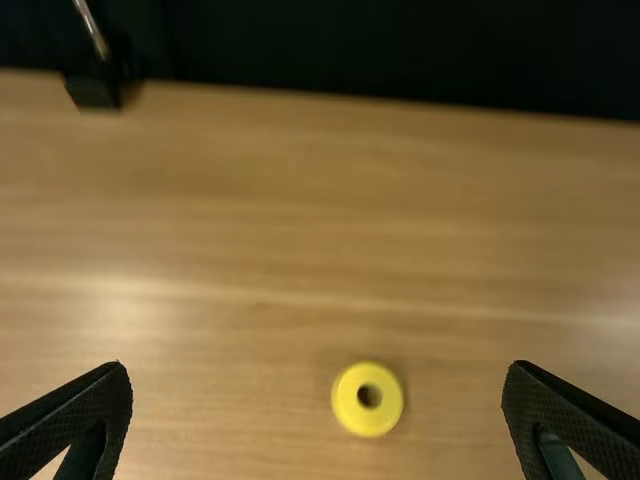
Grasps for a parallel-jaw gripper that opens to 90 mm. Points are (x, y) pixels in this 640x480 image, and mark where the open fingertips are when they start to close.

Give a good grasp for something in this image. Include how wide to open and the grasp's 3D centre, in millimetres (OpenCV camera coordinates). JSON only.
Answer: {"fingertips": [[337, 359], [394, 446]], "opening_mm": 68, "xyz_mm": [36, 112, 272]}

